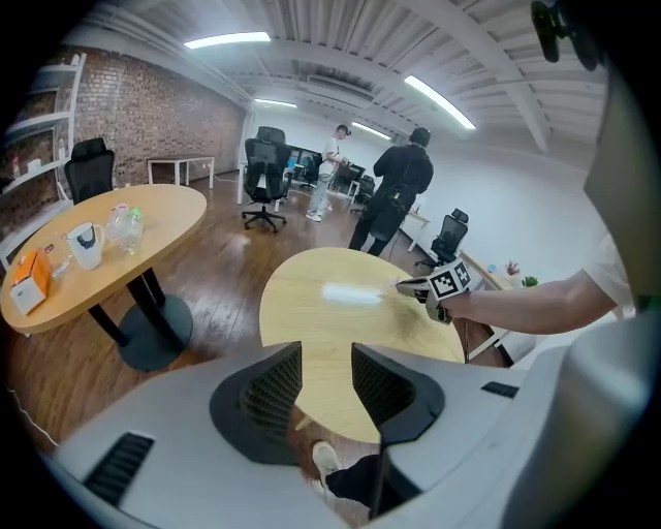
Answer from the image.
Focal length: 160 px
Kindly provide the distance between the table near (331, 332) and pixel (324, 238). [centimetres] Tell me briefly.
The table near (331, 332) and pixel (324, 238) are 211.0 cm apart.

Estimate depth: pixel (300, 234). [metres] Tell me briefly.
Seen from the camera, pixel (300, 234) lies at a depth of 2.216 m.

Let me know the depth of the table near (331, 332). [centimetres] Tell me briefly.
The table near (331, 332) lies at roughly 30.4 cm from the camera.

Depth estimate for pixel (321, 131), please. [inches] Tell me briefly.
The z-distance from the camera to pixel (321, 131) is 164.0 in.

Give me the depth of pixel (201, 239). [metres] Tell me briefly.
Measured from the camera, pixel (201, 239) is 1.444 m away.

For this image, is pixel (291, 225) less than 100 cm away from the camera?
No

